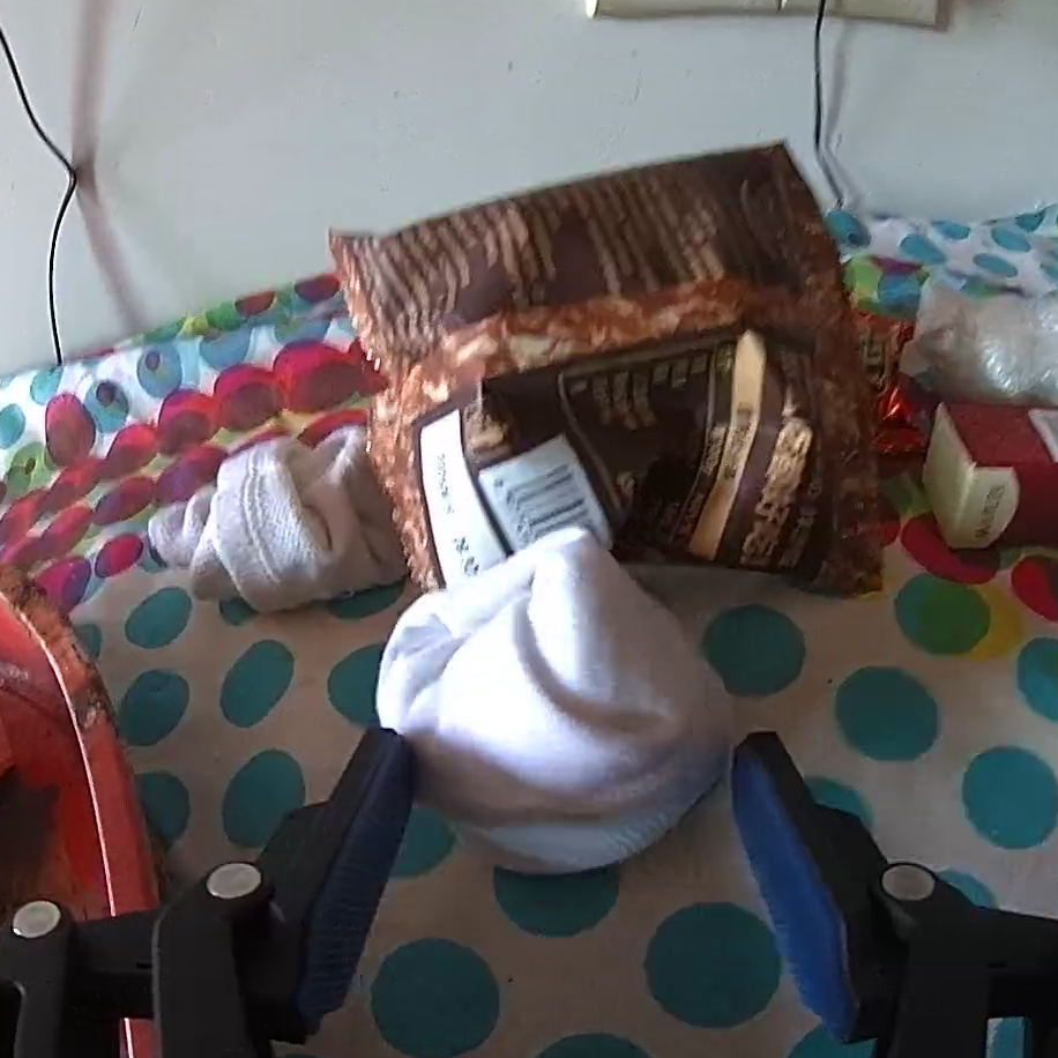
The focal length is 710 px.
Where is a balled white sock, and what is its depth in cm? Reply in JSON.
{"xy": [554, 692], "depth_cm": 10.3}
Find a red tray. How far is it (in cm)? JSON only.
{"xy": [64, 634], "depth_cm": 13.2}
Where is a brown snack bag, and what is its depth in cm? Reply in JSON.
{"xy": [630, 403], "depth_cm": 13.6}
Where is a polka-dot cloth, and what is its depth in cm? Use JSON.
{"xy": [699, 969], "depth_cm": 11.2}
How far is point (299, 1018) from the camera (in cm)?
5.9
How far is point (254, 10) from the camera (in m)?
0.21
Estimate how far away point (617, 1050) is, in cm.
10.3
